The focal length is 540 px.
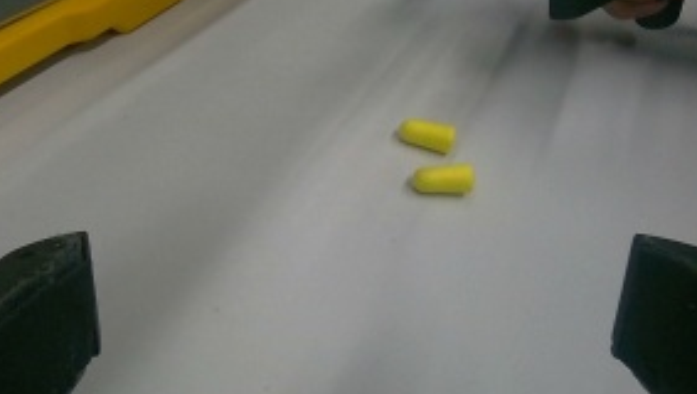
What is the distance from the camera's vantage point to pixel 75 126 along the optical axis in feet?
0.71

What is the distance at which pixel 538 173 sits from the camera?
25.4 cm

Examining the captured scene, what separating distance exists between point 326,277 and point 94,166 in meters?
0.10

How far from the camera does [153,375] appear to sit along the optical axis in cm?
15.4

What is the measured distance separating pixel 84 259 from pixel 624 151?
0.27 meters

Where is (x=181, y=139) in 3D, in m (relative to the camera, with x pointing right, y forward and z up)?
(-0.072, 0.224, 0.025)

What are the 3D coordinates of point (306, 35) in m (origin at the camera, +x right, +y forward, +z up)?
(-0.024, 0.299, 0.089)

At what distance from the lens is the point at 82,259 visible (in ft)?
0.26

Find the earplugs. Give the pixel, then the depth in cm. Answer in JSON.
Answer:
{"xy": [444, 178], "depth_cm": 22.5}

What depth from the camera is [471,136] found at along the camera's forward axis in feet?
0.87

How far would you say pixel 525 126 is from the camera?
0.28 m

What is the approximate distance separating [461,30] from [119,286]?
0.25m

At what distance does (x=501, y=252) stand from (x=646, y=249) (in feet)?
0.43

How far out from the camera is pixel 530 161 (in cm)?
25.9

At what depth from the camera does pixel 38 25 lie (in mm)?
220

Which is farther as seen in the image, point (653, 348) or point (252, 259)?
point (252, 259)

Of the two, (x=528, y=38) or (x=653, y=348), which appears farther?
(x=528, y=38)
